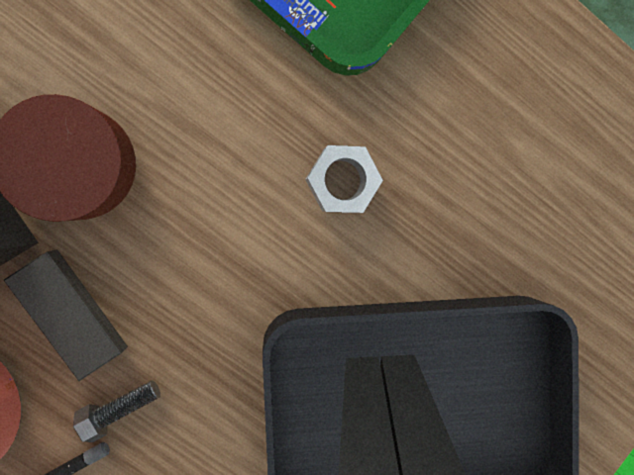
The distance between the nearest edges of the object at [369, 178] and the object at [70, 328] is 0.121 metres.
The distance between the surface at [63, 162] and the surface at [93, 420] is 0.124 metres.
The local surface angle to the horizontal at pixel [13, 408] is 90°.
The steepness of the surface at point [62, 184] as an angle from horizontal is 0°.
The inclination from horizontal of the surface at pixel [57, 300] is 0°.
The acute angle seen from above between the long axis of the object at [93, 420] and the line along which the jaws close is 24°.
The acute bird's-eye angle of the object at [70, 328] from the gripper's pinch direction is 60°.
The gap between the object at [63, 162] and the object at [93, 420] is 0.086 metres.
